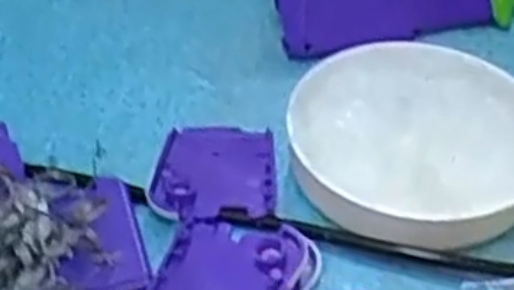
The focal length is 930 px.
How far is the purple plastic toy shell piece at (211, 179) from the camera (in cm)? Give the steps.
Edges: (146, 192), (276, 191)
Actual span ≈ 5.6 cm
Span in pixels = √((276 - 146)² + (192 - 191)²) = 130 px
Distance = focal length · actual span / span in pixels = 930 · 5.6 / 130 = 40.1 cm
